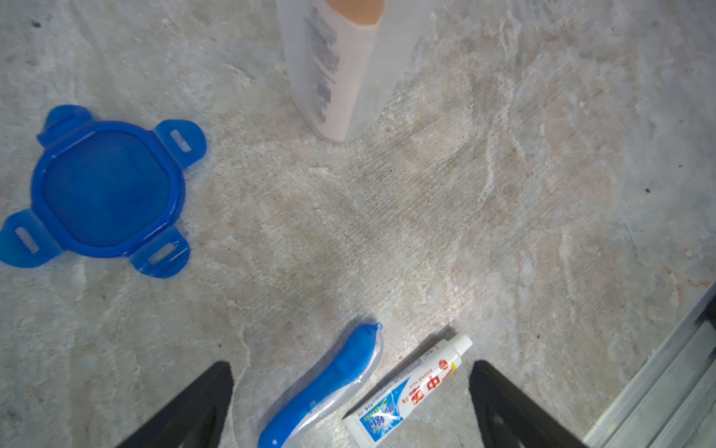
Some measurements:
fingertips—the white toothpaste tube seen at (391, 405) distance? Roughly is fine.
104 millimetres.
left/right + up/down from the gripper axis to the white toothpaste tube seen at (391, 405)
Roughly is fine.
Right by 27 millimetres, down by 92 millimetres.
